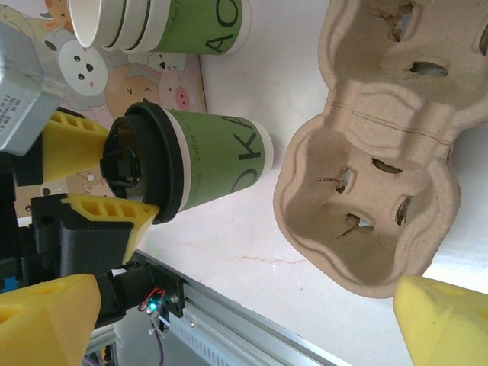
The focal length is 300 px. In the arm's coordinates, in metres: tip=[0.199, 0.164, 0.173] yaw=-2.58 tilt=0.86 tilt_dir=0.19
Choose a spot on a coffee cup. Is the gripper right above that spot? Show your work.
Coffee cup: pixel (213, 164)
Spot straight below the gripper: (404, 211)
Gap right in the image ≈ -0.111 m
Gap up in the image ≈ 0.024 m
Image right, in the arm's axes = (cos(yaw), sin(yaw)) = (cos(-2.58), sin(-2.58)) = (-0.846, -0.533)
Image up, in the arm's axes = (-sin(yaw), cos(yaw)) = (0.533, -0.846)
Move = gap right × image right + gap up × image up = -0.111 × (-0.846, -0.533) + 0.024 × (0.533, -0.846) = (0.107, 0.039) m
Target = tip + move = (0.199, 0.164) + (0.107, 0.039) = (0.306, 0.203) m
Distance to move = √(0.107² + 0.039²) = 0.114 m
Lined up (within 0.02 m)? 0.114 ≥ 0.02, so no
